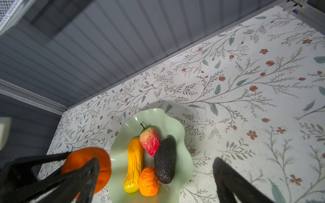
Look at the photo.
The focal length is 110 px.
Which way to the large orange at (82,158) from the tool tip, left or right? Left for the large orange at (82,158).
Report the distance the large orange at (82,158) lies ahead of the fingertips along the gripper's heading. Answer in inches. Approximately 2.4in.
